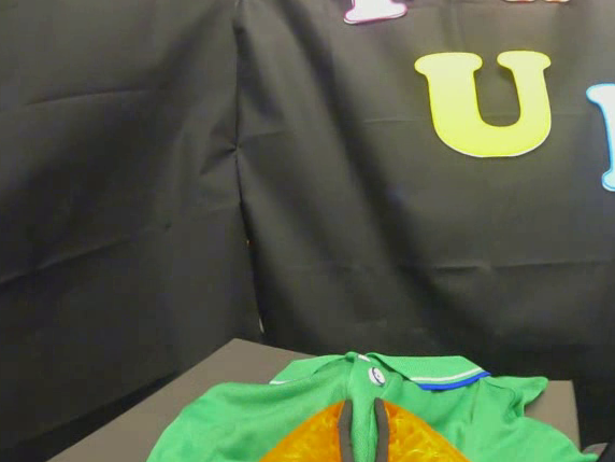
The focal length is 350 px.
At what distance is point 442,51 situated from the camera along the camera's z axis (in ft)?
2.384

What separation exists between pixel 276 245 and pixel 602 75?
0.963m

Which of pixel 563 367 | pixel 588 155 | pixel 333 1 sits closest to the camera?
pixel 588 155

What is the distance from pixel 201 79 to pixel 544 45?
83.9 centimetres

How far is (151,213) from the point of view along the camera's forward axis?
0.682 m

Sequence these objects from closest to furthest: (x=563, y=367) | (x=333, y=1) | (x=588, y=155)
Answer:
1. (x=588, y=155)
2. (x=563, y=367)
3. (x=333, y=1)

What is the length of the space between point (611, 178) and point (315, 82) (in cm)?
76.5

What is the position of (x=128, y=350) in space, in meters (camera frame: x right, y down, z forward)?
(-0.392, 0.270, 0.638)

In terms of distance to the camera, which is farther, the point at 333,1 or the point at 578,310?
the point at 333,1

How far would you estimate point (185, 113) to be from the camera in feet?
2.386

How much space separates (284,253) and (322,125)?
0.371m

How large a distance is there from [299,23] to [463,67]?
452 mm

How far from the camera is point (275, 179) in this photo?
852 mm

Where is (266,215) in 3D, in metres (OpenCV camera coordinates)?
(-0.102, -0.043, 0.858)

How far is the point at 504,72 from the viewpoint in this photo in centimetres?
67.6

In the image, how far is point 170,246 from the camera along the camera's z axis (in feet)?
2.341

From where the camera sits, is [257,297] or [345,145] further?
[257,297]

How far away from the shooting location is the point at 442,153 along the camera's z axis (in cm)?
76.8

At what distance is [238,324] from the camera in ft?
2.724

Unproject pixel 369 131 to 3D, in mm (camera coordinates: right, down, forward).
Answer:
(140, -276, 811)

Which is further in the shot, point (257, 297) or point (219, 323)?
point (257, 297)

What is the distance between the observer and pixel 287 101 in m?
0.821

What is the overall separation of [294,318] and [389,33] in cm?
89.1
